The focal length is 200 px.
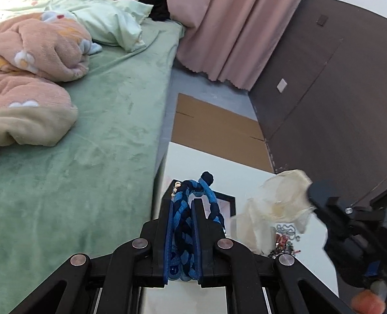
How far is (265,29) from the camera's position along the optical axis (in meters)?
1.294

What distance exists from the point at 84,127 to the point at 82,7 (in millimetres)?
578

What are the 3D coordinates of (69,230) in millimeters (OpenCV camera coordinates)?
(-171, 104, 227)

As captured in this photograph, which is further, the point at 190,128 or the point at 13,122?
the point at 190,128

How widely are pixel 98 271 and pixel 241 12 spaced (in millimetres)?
1633

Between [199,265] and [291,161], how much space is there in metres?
1.182

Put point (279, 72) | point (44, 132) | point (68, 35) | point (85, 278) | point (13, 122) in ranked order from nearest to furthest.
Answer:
point (85, 278), point (13, 122), point (44, 132), point (68, 35), point (279, 72)

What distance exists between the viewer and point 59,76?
1.083 feet

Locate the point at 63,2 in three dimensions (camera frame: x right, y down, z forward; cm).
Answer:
(-76.0, -93.0, 73.3)

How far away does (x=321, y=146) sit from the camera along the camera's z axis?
0.893m

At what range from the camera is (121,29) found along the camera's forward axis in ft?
1.766

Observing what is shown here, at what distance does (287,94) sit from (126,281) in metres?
1.465

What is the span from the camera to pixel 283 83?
1.320 meters

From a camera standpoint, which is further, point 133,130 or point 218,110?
point 218,110

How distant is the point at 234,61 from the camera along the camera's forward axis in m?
1.534

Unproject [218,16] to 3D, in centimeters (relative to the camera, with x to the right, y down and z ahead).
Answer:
(20.5, -105.1, 123.7)

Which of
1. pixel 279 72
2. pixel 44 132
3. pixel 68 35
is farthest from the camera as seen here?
pixel 279 72

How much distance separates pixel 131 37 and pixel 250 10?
44.63 inches

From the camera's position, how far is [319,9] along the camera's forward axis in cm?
92.9

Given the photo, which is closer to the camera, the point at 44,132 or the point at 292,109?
the point at 44,132

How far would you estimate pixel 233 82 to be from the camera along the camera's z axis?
5.602ft

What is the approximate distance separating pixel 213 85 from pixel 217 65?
209mm

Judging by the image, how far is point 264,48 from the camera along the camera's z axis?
1.405m
